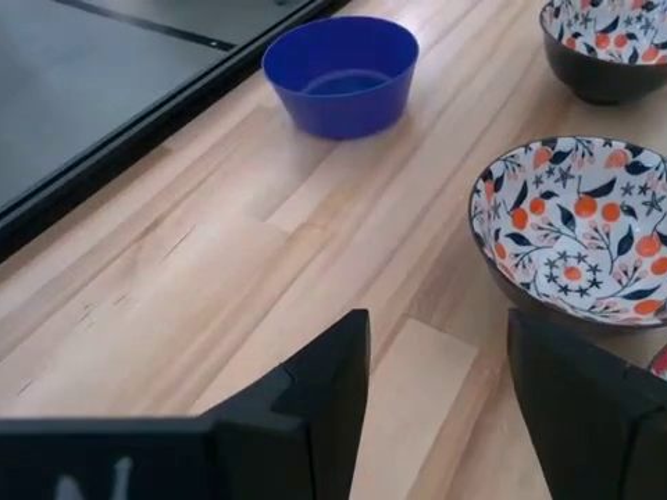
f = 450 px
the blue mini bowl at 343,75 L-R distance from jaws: Left 6.2 cm
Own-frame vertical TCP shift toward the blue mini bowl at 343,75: Up
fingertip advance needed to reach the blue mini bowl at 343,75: 33.0 cm
